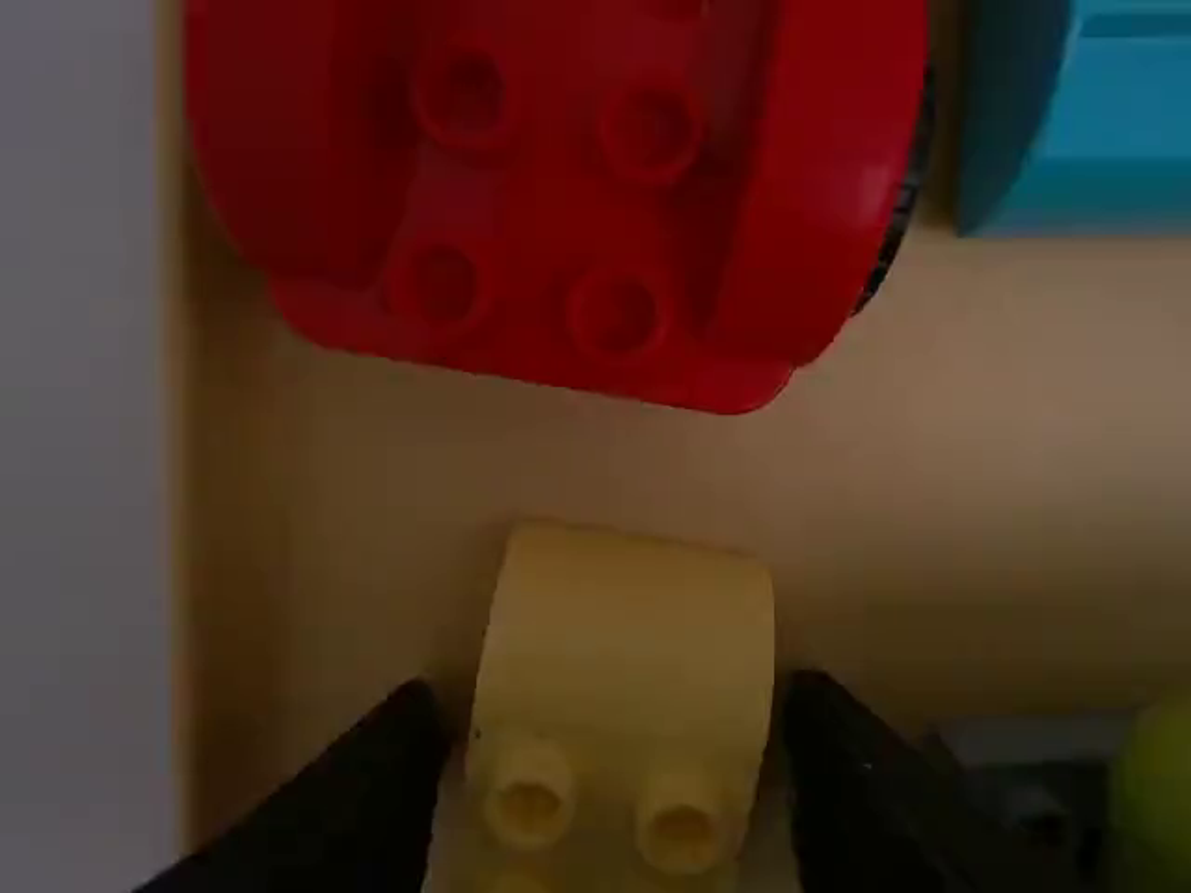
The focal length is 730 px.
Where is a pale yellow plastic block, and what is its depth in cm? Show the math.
Pixel: (624, 642)
Endpoints: (475, 702), (765, 738)
Apparent size = √((765 − 475)² + (738 − 702)²) = 292 px
True size ≈ 3.2 cm
Depth = focal length × true size / apparent size = 730 × 3.2 / 292 = 8.0 cm
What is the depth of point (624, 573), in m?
0.084
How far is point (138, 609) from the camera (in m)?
0.100
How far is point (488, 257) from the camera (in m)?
0.063
